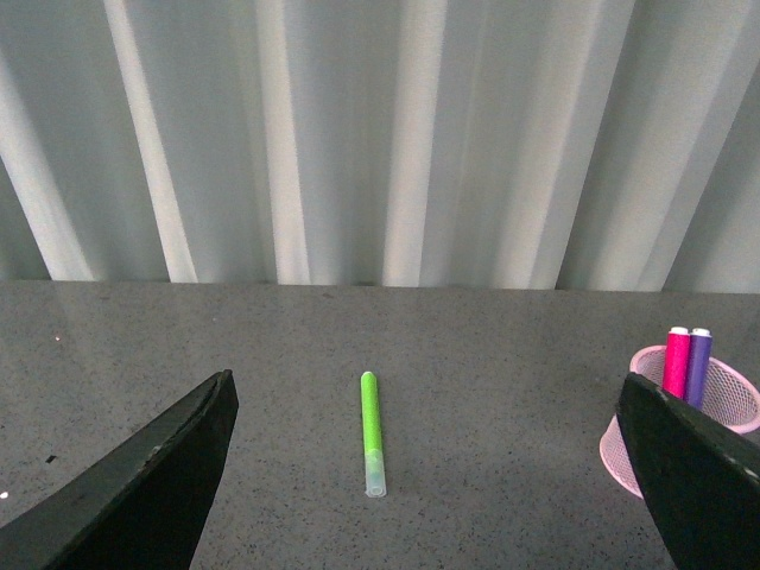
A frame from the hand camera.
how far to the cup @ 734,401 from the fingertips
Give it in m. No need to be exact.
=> Around 0.39 m.
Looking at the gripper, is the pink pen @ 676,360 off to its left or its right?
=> Right.
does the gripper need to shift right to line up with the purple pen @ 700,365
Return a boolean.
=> True
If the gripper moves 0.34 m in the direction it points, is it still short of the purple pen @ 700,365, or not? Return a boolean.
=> False
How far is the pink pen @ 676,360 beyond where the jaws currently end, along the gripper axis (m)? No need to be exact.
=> Around 0.22 m.
